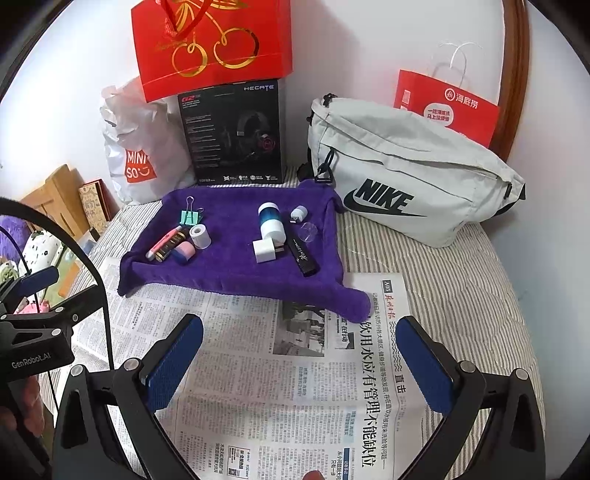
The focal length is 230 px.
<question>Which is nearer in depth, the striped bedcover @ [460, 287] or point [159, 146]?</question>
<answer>Looks like the striped bedcover @ [460, 287].</answer>
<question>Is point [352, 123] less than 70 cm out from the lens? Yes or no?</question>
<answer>Yes</answer>
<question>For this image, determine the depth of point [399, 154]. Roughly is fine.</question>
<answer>32 cm.</answer>
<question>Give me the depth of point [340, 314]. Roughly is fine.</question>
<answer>Around 27 cm.</answer>
